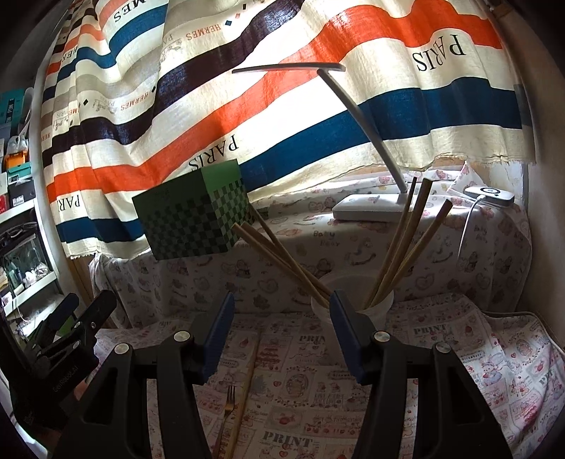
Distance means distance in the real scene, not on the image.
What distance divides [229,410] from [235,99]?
539 mm

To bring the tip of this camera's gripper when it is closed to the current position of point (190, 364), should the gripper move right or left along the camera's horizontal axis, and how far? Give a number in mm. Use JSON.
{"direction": "left", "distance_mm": 35}

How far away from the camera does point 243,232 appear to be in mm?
207

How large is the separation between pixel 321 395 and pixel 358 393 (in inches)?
1.76

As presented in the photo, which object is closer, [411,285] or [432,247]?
[432,247]

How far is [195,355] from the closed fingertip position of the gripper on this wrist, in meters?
0.070

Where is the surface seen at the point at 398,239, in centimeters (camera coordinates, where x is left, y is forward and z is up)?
(-11.9, 20.1, -0.1)

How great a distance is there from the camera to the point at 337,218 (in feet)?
1.063

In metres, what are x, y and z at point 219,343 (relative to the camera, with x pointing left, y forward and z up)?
(0.028, 0.084, -0.046)

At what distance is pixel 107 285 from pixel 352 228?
0.656 m

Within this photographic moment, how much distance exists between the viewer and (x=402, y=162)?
0.255 m

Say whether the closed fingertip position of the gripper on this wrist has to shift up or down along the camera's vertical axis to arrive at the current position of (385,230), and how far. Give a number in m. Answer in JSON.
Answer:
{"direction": "up", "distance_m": 0.047}

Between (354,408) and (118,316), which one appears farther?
(118,316)

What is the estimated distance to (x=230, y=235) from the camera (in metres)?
0.337

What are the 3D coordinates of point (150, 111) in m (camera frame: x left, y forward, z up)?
(0.280, 0.340, 0.270)

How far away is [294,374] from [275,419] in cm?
7.3

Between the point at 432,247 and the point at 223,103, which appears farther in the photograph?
the point at 223,103

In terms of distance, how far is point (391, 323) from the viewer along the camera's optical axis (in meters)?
0.283

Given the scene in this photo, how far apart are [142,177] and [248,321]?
1.216 ft

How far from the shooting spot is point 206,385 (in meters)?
0.243

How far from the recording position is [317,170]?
38.2 cm

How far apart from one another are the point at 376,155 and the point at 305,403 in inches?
14.64

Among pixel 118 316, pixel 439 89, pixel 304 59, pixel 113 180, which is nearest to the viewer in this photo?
pixel 439 89

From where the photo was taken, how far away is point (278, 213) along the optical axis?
0.423 meters

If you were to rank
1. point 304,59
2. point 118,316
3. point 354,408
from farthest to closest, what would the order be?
1. point 118,316
2. point 304,59
3. point 354,408

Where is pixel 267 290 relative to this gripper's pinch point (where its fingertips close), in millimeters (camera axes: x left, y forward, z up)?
(27, 235, -52)

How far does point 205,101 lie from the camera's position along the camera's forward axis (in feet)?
1.130
